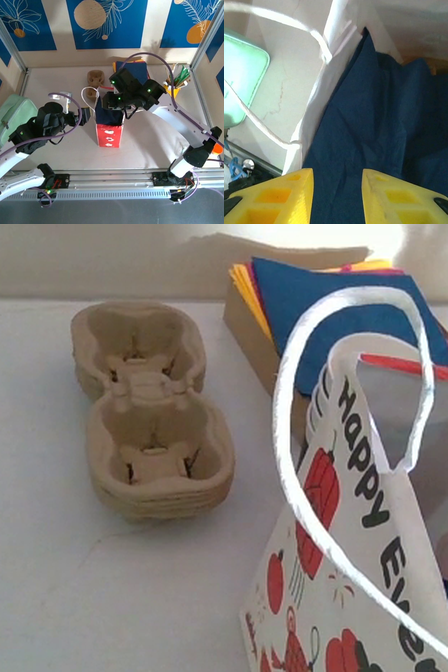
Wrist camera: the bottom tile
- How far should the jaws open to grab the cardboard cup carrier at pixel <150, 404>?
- approximately 0.093 m
